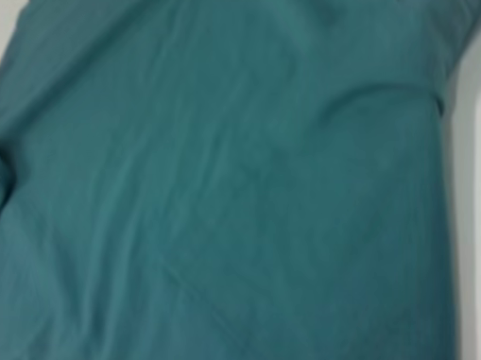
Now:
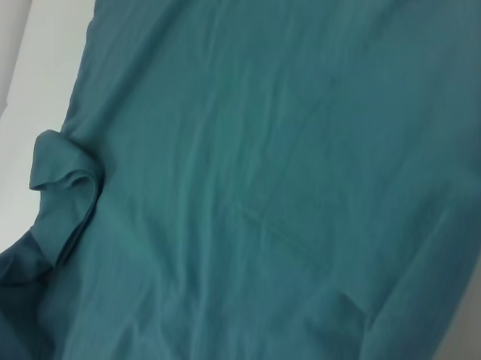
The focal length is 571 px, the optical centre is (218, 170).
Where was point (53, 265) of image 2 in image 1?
out of view
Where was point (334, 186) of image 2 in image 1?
[263, 263]
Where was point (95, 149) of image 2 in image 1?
[8, 151]
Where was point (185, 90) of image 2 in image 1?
[119, 114]
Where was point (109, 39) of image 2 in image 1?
[41, 32]
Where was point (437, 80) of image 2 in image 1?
[380, 183]
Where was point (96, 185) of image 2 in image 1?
[3, 192]
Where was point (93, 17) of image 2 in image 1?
[27, 2]
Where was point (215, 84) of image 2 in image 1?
[153, 118]
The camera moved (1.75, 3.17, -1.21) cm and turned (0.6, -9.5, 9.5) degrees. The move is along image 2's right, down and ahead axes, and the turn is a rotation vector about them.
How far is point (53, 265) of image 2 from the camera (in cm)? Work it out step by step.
In image 1: out of view, so can't triangulate
Depth: about 52.1 cm
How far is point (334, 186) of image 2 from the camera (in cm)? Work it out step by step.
In image 1: (263, 263)
Lens distortion: small
Corrected for the turn = (263, 263) rotated by (-0.6, 9.5, -9.5) degrees = (376, 255)
Shift in y = 255 - 186 = 69 px
Pixels from centre = 255 - 170 = 85 px
Depth = (focal length * move down - pixels from centre * move ahead) / shift = (571 * 3.17 - 85 * (-1.21)) / 69 = (1810.07 - (-102.85)) / 69 = 1912.92 / 69 = 27.7 cm
